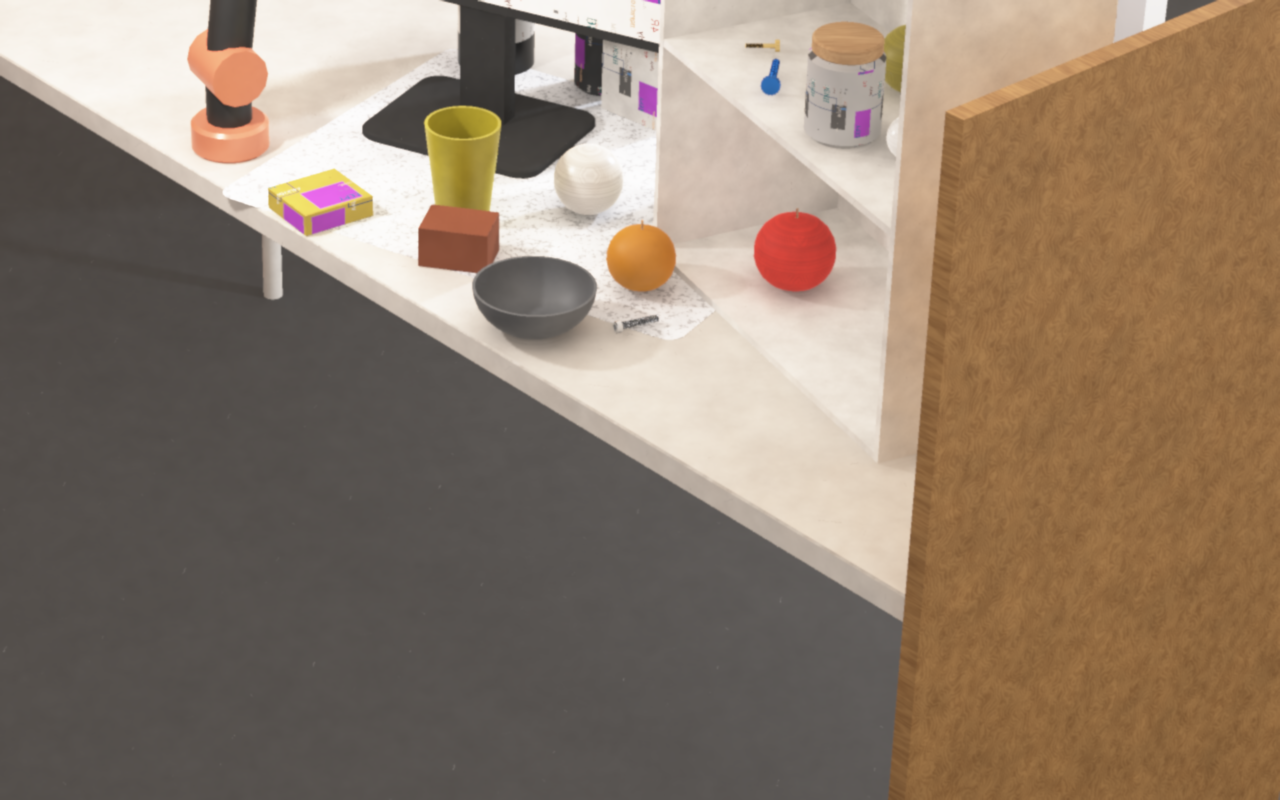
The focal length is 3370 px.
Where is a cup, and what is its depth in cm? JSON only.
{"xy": [463, 155], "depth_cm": 344.5}
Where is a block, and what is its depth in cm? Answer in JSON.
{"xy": [458, 238], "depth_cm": 340.3}
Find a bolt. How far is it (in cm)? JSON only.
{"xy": [634, 323], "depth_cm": 332.5}
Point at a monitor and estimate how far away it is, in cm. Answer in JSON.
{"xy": [493, 79], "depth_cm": 366.6}
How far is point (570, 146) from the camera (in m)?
3.66
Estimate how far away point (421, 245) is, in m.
3.42
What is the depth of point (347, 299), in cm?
508.2
